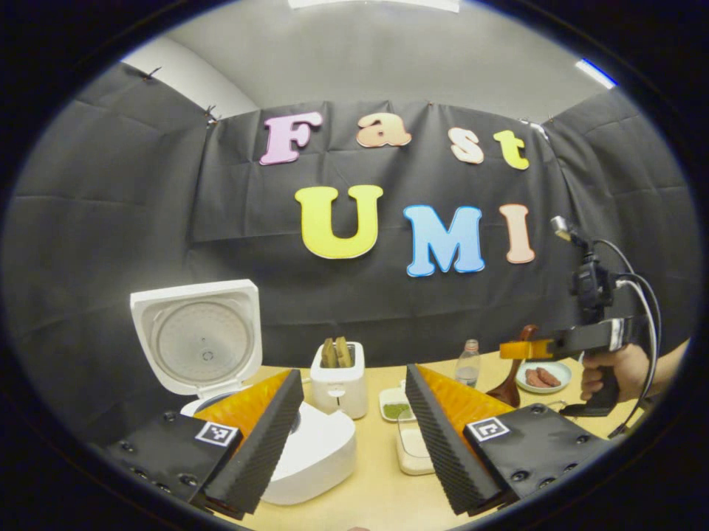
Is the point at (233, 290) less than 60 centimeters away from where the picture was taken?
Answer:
yes
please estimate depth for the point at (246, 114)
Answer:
about 92.0 centimeters
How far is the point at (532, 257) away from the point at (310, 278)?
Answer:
about 104.9 centimeters
